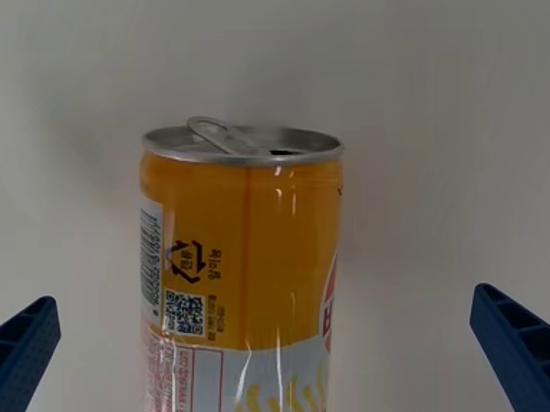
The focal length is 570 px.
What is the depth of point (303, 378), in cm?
13.8
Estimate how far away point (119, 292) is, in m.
0.19
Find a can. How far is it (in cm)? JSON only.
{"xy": [243, 359], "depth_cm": 13.1}
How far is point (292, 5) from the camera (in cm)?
16.5
